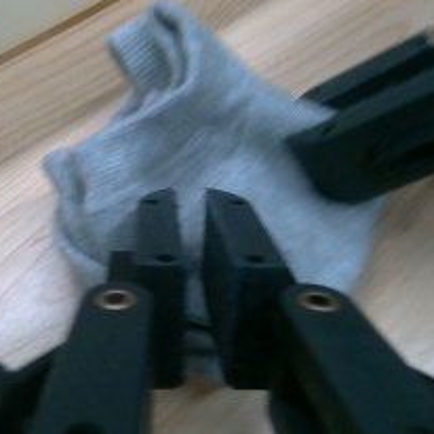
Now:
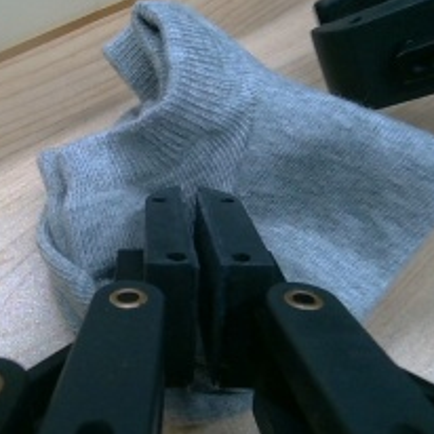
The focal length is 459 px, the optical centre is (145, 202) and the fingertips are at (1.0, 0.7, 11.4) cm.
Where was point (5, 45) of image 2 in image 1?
[25, 36]
